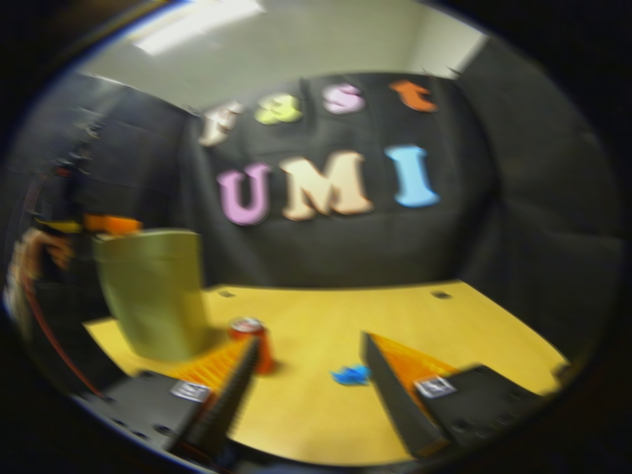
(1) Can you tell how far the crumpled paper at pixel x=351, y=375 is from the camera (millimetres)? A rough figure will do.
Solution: 268
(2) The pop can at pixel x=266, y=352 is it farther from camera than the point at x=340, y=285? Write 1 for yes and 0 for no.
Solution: 0
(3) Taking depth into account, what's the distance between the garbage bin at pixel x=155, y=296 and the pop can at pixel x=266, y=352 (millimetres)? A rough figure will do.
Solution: 217
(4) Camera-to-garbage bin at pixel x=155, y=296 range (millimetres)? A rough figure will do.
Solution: 273
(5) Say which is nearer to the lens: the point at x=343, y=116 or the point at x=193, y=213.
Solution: point at x=343, y=116
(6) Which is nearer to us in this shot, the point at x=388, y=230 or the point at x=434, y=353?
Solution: point at x=434, y=353
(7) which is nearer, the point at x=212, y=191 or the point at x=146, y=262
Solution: point at x=146, y=262
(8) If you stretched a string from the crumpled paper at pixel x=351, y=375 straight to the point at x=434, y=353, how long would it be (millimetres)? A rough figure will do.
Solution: 175
